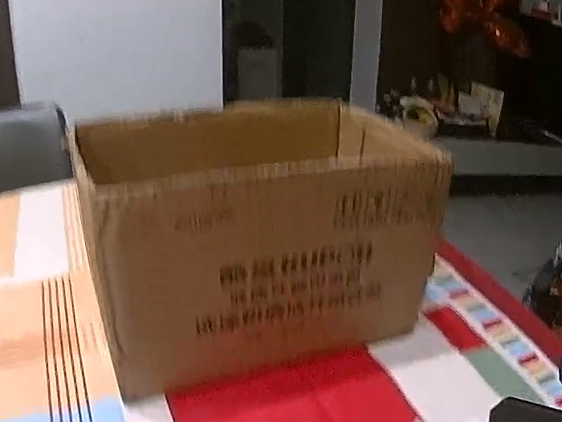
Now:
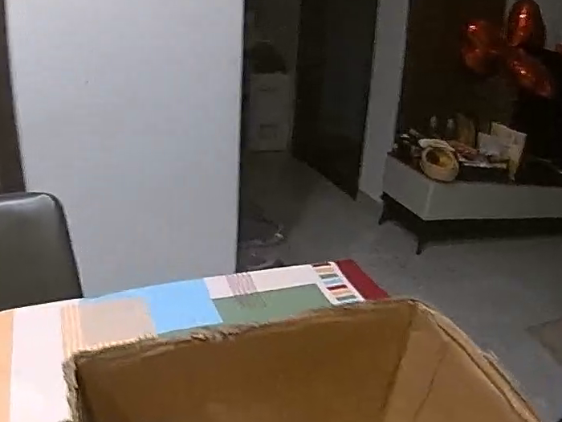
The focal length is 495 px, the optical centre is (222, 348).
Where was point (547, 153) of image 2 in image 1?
[528, 113]
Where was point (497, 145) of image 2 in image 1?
[477, 104]
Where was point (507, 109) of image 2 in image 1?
[486, 71]
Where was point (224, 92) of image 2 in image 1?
[206, 48]
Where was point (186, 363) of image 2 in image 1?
[158, 137]
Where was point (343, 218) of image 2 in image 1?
hidden
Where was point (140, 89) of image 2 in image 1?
[129, 47]
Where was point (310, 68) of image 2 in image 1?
[294, 43]
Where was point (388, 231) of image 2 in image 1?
hidden
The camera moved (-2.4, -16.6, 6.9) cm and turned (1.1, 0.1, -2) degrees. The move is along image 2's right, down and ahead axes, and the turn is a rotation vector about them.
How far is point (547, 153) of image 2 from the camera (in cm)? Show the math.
In image 1: (528, 113)
Lens distortion: too large to triangulate
Depth ≈ 233.4 cm
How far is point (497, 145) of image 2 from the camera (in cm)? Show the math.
In image 1: (477, 104)
Lens distortion: too large to triangulate
Depth ≈ 215.0 cm
